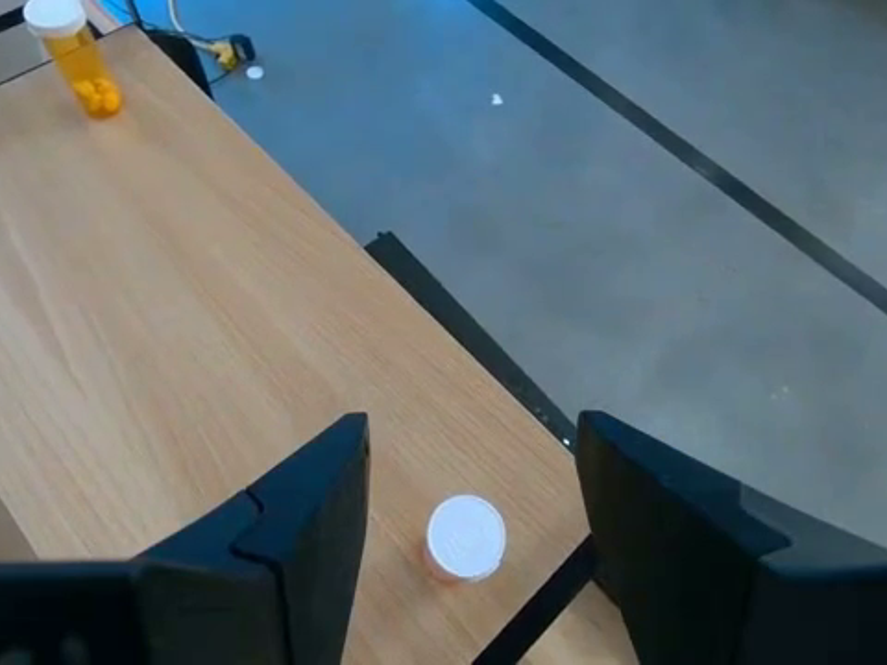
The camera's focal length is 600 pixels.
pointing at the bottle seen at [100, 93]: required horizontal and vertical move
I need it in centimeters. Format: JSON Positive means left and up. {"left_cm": 18.8, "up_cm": 6.4}
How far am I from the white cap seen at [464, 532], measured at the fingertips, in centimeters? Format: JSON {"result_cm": 10.0}
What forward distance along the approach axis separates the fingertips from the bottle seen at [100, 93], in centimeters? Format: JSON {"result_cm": 25.1}
